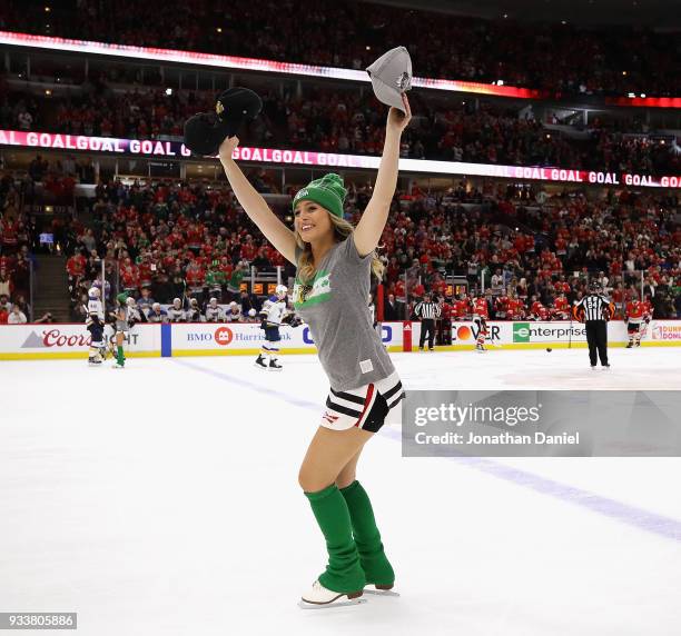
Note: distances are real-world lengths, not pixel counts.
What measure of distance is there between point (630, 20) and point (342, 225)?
43.0 m

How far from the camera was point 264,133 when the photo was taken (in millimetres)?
29734

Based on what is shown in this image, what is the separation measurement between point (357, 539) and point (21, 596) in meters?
1.35

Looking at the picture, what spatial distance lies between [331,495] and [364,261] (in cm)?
89

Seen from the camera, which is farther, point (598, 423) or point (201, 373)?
point (201, 373)

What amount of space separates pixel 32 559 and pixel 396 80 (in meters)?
2.67

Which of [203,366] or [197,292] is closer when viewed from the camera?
[203,366]

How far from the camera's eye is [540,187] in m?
36.5

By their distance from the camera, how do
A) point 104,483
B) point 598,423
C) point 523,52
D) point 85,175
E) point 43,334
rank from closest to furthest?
point 104,483, point 598,423, point 43,334, point 85,175, point 523,52

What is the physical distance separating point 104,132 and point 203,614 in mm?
25941

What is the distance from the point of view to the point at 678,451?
6.68 metres

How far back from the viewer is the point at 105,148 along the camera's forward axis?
2650cm

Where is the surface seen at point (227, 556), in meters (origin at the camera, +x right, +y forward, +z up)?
(-0.53, 3.74, -1.13)

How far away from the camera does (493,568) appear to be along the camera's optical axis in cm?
354

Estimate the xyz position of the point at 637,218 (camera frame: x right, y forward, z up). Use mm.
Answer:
(12422, 33188, 4172)

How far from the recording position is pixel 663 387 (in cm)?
1136

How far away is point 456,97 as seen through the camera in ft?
120

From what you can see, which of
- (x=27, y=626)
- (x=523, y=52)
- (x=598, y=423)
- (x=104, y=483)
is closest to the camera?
(x=27, y=626)

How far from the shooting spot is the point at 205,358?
17.4 m

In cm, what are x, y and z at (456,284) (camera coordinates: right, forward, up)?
(311, 2116, 91)

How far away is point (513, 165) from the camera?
3325 centimetres

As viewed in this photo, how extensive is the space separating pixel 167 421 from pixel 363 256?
5979mm
